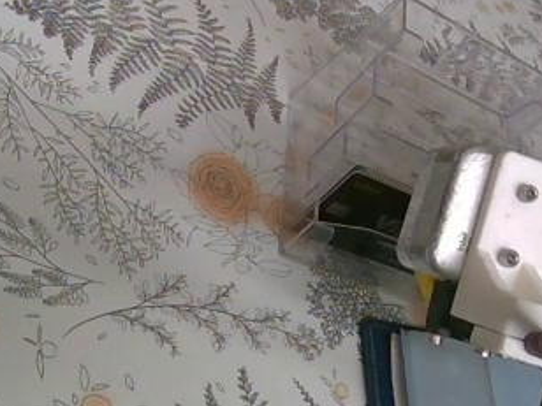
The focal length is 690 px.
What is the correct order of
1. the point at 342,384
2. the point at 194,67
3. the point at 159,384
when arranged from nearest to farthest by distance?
the point at 159,384
the point at 342,384
the point at 194,67

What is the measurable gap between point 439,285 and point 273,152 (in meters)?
0.184

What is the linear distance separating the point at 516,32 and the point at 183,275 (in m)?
0.405

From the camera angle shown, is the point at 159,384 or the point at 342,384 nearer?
the point at 159,384

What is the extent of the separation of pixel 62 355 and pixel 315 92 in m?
0.226

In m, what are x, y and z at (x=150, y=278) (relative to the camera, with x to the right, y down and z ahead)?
(-0.054, 0.034, 0.305)

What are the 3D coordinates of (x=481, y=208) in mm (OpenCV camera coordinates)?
(61, 2, 205)

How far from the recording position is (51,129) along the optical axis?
12.14 inches

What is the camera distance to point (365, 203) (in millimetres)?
334

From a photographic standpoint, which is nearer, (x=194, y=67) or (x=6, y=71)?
(x=6, y=71)

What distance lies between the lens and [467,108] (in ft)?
1.638

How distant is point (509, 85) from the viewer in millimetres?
545

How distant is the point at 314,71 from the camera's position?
0.425m

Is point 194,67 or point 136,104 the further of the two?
point 194,67

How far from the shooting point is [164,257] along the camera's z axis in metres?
0.314

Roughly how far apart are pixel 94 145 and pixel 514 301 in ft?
0.657

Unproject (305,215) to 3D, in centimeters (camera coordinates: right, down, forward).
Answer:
(1.7, 0.7, 36.3)

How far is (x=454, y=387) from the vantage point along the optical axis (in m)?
0.365

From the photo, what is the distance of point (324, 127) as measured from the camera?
41.0 cm

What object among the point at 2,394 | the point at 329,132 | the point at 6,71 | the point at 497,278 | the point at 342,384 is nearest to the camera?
the point at 497,278

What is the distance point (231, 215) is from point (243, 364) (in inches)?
2.96

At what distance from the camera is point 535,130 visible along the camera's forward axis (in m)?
0.537

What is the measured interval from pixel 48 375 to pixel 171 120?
0.144m
